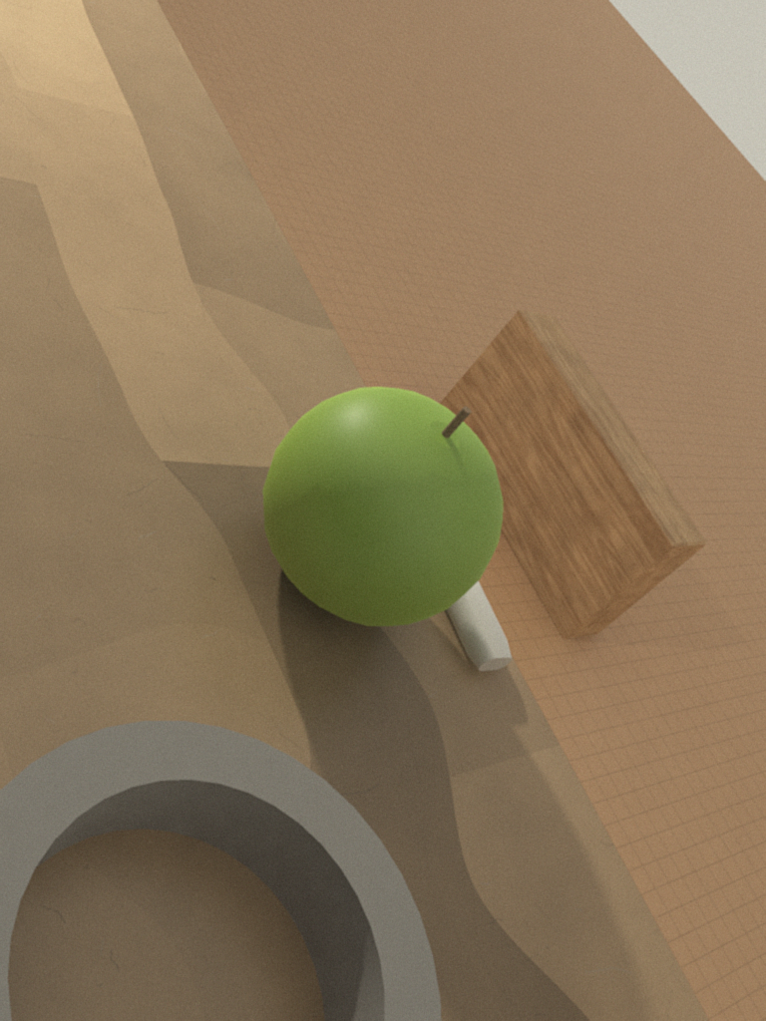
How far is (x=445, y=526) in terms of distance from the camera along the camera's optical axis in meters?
0.274

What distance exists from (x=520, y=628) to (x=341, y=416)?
5.080ft

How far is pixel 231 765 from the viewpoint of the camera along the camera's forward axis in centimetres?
23.0

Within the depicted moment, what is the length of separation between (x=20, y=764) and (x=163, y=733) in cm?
3.3

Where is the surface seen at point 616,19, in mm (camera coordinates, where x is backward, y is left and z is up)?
(-5344, -1174, 2465)

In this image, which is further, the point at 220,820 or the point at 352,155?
the point at 352,155

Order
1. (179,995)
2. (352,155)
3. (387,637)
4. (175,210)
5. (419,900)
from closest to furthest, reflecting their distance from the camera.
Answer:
1. (179,995)
2. (419,900)
3. (387,637)
4. (175,210)
5. (352,155)

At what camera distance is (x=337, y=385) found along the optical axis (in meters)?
0.386

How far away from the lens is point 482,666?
1.072 ft

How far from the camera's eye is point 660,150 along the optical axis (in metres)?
4.231

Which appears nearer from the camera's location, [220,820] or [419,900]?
[220,820]

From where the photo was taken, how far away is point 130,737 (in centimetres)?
22.0

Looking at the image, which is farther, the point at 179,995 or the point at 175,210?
the point at 175,210

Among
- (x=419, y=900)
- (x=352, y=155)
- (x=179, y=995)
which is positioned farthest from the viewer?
(x=352, y=155)

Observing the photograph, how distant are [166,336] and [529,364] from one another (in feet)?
5.209

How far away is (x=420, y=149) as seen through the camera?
2.874 metres

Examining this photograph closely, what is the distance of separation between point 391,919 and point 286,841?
0.092ft

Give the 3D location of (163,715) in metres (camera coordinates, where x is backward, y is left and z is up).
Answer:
(-0.257, 0.053, -0.050)

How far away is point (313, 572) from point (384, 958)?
0.099 metres

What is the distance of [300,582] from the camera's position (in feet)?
0.946

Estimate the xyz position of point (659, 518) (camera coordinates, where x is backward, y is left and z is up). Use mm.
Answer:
(-1698, -441, -14)

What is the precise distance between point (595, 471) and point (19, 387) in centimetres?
155.4

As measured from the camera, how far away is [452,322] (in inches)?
92.51
